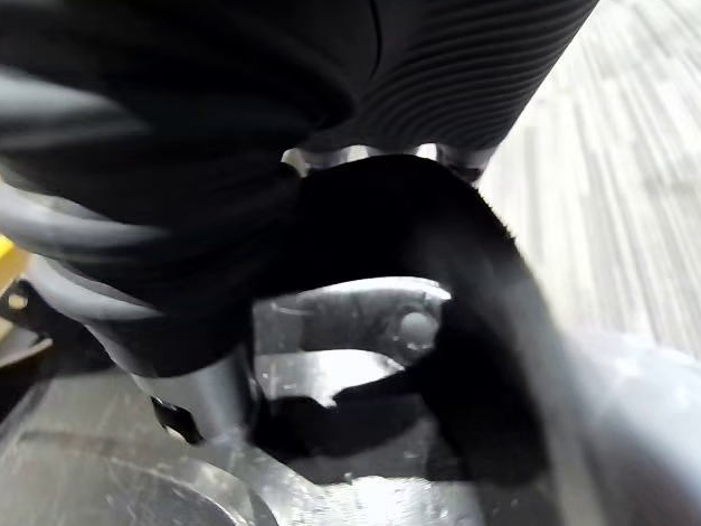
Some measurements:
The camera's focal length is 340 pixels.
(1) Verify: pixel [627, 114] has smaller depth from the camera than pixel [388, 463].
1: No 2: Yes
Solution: 1: No
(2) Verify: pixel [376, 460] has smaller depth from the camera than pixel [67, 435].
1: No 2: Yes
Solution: 2: Yes
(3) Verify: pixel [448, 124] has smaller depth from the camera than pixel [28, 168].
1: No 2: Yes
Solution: 1: No
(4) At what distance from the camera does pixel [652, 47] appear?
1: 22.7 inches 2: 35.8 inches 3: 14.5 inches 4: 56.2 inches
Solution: 2: 35.8 inches
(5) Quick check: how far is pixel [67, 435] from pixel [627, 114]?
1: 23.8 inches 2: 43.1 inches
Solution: 2: 43.1 inches
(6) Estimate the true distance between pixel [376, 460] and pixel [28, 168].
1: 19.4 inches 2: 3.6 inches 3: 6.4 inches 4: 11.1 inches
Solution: 2: 3.6 inches
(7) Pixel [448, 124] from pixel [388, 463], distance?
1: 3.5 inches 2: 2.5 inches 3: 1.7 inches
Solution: 1: 3.5 inches
